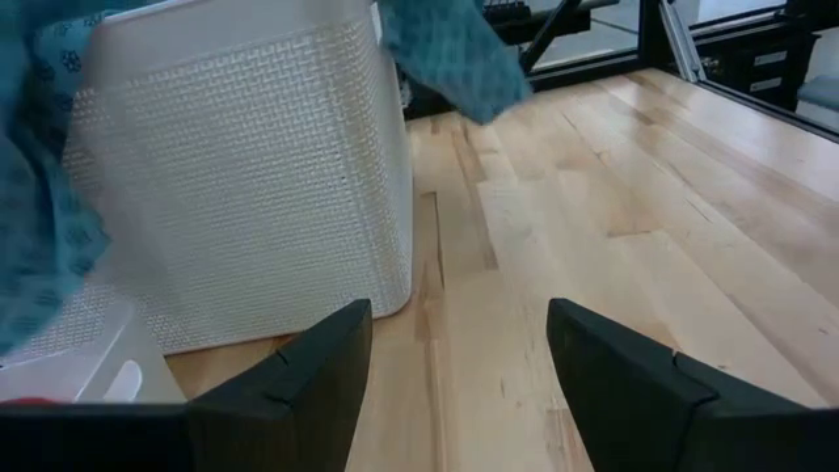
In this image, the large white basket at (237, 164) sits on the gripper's left.
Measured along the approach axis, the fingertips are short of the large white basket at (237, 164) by 15.4 cm.
